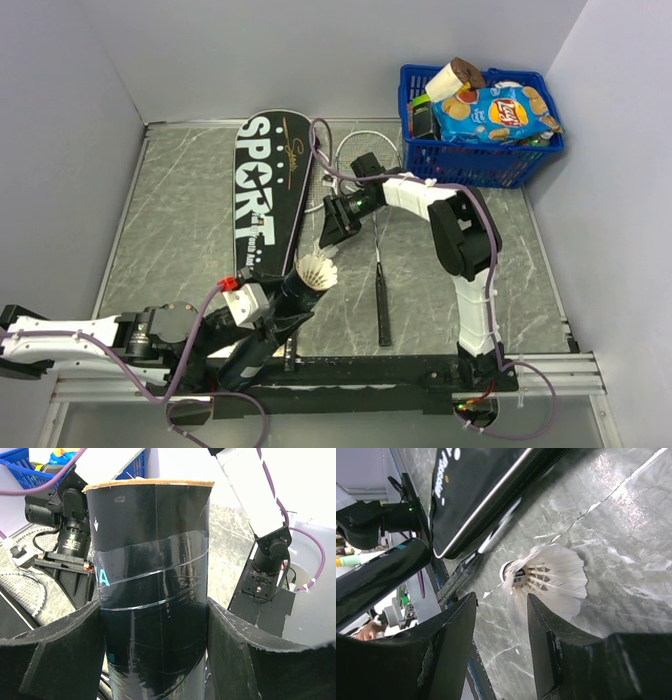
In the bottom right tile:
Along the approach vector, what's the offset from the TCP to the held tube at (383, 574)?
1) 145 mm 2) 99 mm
1) 145 mm
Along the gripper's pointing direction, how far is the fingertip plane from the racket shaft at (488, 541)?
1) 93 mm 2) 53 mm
1) 93 mm
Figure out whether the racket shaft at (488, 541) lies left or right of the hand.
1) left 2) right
1) left
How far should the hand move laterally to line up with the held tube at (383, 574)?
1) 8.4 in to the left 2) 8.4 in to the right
1) 8.4 in to the left
